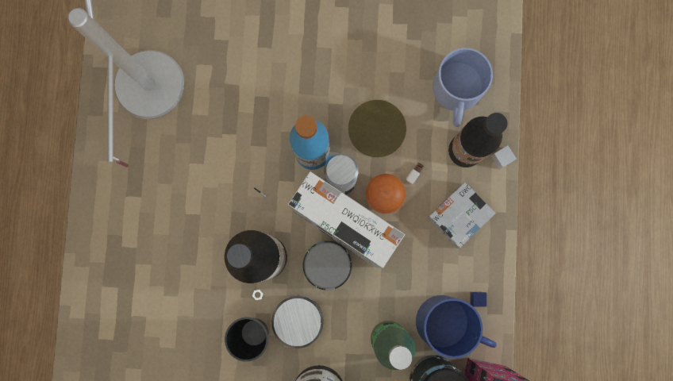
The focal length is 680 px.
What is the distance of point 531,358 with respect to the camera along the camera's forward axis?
6.171 ft

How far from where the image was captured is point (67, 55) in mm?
1977

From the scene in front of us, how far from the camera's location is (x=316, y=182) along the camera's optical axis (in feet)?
3.139

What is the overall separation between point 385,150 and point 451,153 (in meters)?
0.113

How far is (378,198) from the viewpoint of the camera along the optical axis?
1104 mm

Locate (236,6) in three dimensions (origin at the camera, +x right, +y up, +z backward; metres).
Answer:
(-0.178, 0.325, -1.199)

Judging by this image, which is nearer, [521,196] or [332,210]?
[332,210]

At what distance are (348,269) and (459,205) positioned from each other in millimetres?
230

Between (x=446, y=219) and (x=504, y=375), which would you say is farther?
(x=446, y=219)

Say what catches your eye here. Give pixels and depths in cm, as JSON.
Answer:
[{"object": "bottle", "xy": [477, 140], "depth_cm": 100.2}, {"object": "jar", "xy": [327, 265], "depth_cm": 103.5}, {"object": "mug", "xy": [451, 326], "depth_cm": 113.5}, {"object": "cup", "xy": [247, 339], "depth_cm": 113.4}]

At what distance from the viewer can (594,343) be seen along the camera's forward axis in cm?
188.4

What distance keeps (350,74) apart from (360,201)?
0.733ft

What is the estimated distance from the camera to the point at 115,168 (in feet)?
3.837

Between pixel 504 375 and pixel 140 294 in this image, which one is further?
pixel 140 294

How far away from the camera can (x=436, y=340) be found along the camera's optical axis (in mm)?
1133

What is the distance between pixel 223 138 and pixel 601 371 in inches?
51.41

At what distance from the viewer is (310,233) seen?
1.156 m

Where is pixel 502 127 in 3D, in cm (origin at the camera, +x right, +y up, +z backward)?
(23.1, 8.7, -94.0)
